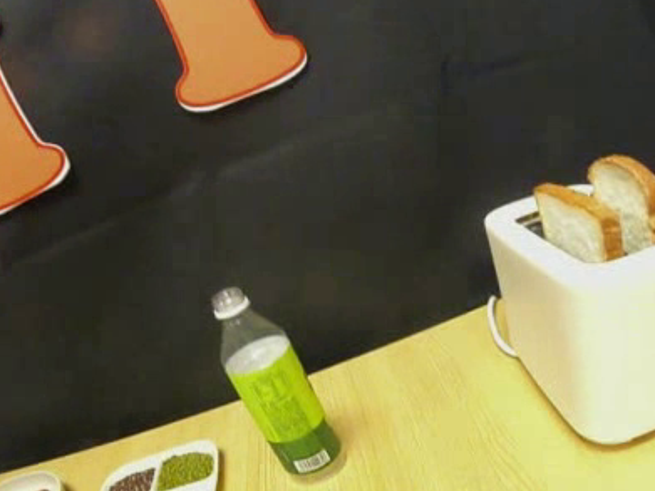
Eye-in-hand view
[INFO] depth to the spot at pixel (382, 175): 64.4 cm
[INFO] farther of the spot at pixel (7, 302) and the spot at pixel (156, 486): the spot at pixel (7, 302)
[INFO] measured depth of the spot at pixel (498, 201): 66.3 cm
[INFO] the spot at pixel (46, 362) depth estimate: 66.3 cm
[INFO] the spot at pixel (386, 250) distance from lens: 66.7 cm
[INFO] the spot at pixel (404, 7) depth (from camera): 59.6 cm
